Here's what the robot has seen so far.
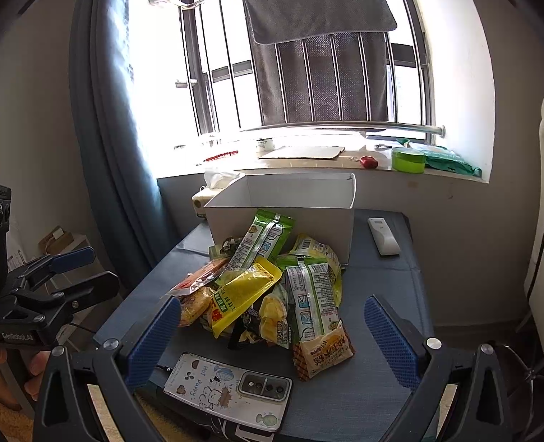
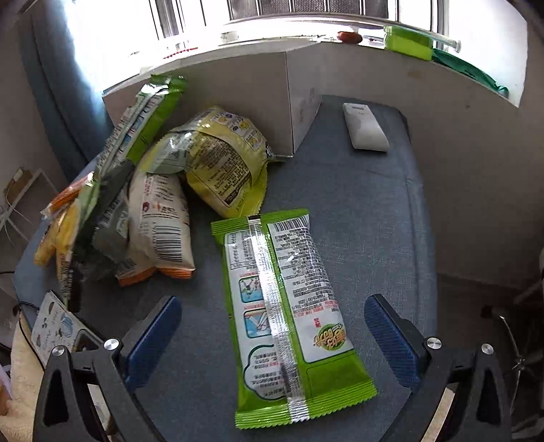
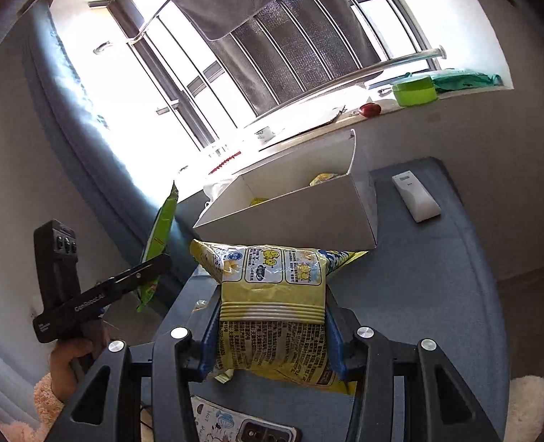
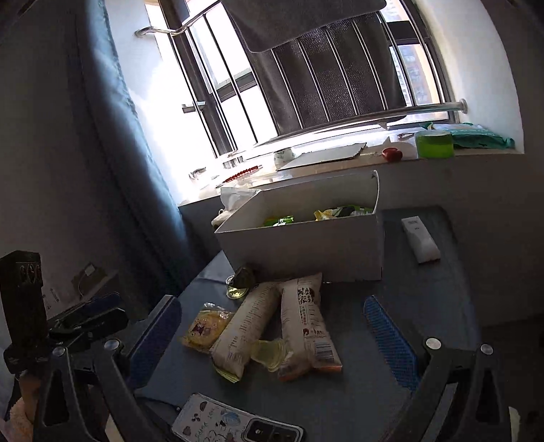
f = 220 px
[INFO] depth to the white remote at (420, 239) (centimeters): 31.4
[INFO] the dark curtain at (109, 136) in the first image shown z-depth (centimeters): 56.3
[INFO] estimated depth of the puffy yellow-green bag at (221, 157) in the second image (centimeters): 16.7
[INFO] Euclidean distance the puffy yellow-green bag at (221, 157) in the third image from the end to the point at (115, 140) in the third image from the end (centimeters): 12.3
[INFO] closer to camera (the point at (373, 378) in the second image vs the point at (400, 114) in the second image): point at (373, 378) in the second image
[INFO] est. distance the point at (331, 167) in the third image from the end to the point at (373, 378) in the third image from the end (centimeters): 19.0
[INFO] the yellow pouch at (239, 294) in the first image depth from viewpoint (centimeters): 27.4
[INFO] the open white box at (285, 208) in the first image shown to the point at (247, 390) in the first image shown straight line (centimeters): 28.4
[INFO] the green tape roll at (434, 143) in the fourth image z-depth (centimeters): 36.3
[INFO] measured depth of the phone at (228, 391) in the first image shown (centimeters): 20.2
